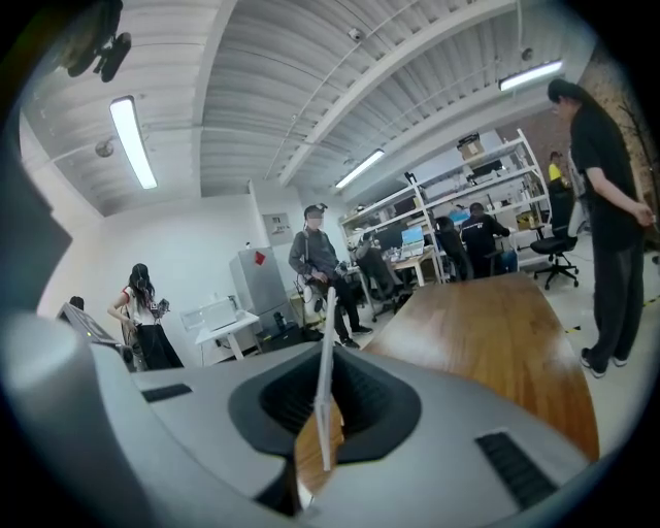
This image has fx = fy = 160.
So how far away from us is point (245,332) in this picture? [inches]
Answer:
About 83.2 in
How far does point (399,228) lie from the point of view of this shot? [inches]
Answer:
About 96.3 in
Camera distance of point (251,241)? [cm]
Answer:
About 244.3 cm
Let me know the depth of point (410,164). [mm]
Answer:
About 2750 mm
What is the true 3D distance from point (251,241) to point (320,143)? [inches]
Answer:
About 78.1 in
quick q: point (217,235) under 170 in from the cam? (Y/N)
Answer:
Y
